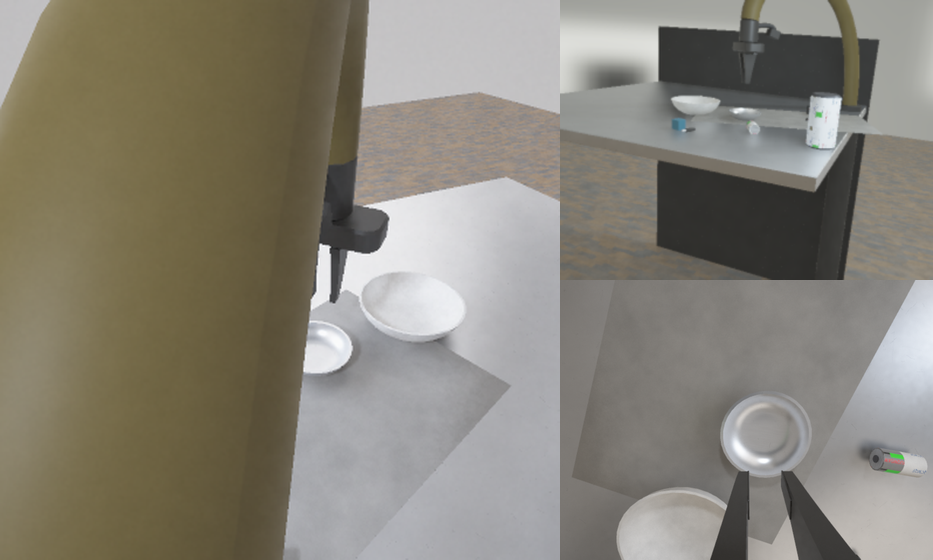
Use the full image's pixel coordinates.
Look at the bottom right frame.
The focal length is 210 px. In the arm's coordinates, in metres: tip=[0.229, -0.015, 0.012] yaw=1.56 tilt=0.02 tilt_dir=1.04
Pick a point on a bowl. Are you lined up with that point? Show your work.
Bowl: at (765, 434)
Spot straight below the gripper: (757, 432)
Gap right in the picture ≈ 0.010 m
Gap up in the picture ≈ -0.003 m
Picture right, in the arm's axes = (cos(yaw), sin(yaw)) = (cos(1.56), sin(1.56)) = (0.011, 1.000)
Picture up, in the arm's axes = (-sin(yaw), cos(yaw)) = (-1.000, 0.011)
Move = gap right × picture right + gap up × picture up = 0.010 × (0.011, 1.000) + (-0.003) × (-1.000, 0.011) = (0.003, 0.010) m
Target = tip + move = (0.229, -0.015) + (0.003, 0.010) = (0.232, -0.005) m
Distance to move = √(0.003² + 0.010²) = 0.010 m
Lined up (within 0.02 m)? 0.010 < 0.02, so yes
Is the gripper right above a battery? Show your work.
Battery: at (898, 462)
Spot straight below the gripper: (757, 432)
Gap right in the picture ≈ 0.152 m
Gap up in the picture ≈ -0.031 m
Picture right, in the arm's axes = (cos(yaw), sin(yaw)) = (cos(1.56), sin(1.56)) = (0.011, 1.000)
Picture up, in the arm's axes = (-sin(yaw), cos(yaw)) = (-1.000, 0.011)
Move = gap right × picture right + gap up × picture up = 0.152 × (0.011, 1.000) + (-0.031) × (-1.000, 0.011) = (0.033, 0.152) m
Target = tip + move = (0.229, -0.015) + (0.033, 0.152) = (0.262, 0.137) m
Distance to move = √(0.033² + 0.152²) = 0.156 m
Lined up (within 0.02 m)? 0.156 ≥ 0.02, so no
